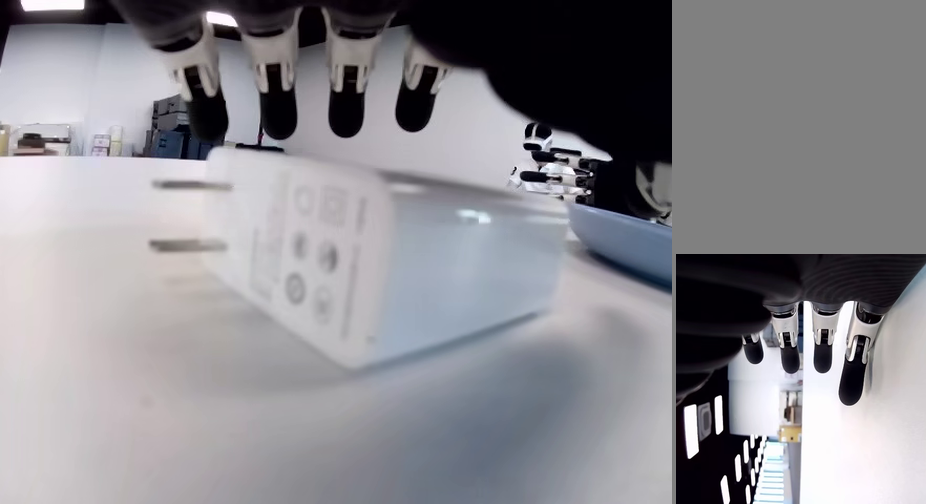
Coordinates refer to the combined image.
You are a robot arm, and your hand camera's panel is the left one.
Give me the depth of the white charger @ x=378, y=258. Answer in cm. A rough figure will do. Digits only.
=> 6
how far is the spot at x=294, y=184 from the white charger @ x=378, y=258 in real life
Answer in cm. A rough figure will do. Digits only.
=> 2
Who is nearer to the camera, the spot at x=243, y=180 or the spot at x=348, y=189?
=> spot at x=348, y=189
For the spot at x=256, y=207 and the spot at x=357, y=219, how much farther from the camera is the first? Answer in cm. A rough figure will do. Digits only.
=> 2
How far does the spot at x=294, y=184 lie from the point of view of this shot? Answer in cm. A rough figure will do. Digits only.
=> 8
